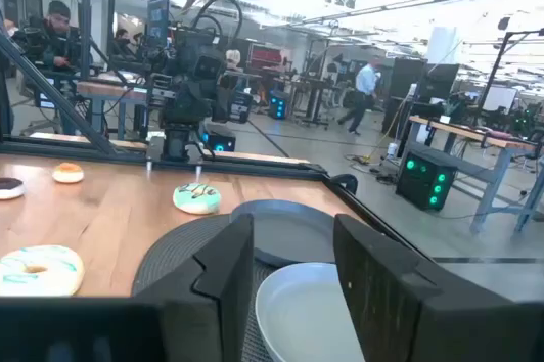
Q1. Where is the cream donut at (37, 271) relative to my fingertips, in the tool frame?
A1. 22.3 centimeters to the left, 14.2 centimeters down, 17.0 centimeters forward.

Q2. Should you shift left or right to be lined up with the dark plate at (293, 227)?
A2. Right.

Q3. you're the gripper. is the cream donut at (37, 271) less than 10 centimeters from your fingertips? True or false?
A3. False.

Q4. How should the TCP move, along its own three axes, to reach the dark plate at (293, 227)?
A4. 5.1 centimeters to the right, 21.6 centimeters down, 39.1 centimeters forward.

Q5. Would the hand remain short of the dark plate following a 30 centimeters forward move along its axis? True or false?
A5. True.

